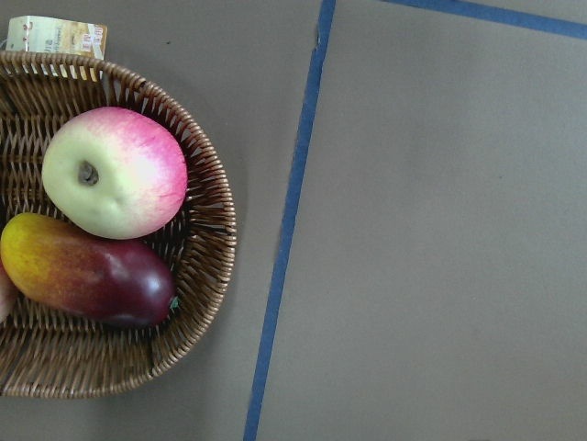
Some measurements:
gripper opening for the pale apple at (115,174) (inches): 3.1
